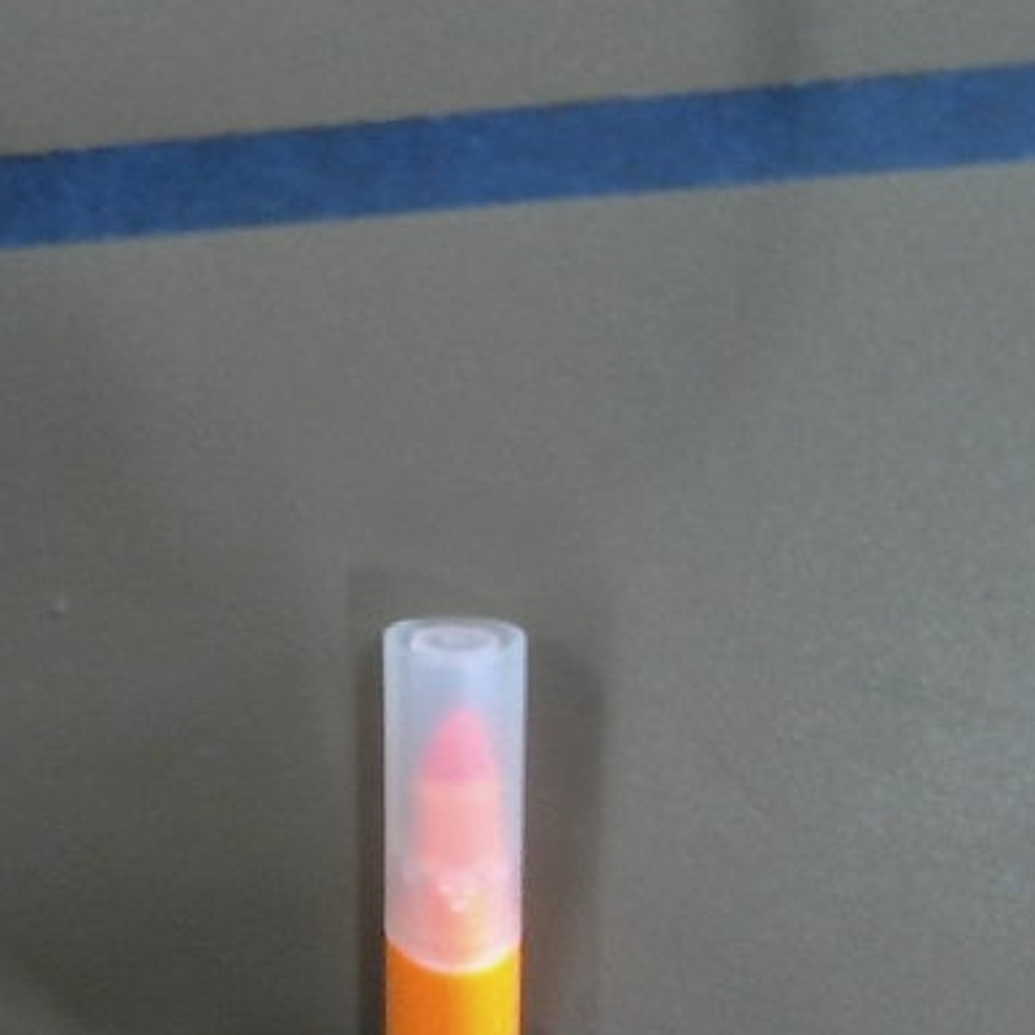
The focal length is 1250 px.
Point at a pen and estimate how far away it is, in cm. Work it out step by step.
Position in the image: (451, 671)
Opposite edges: (387, 863), (518, 863)
Size in pixels = 518 - 387 = 131 px
Physical size ≈ 1.5 cm
Distance = focal length * physical size / size in pixels = 1250 * 1.5 / 131 = 14.3 cm
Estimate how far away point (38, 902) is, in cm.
15.2
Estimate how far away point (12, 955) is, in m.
0.15
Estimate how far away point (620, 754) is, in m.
0.15
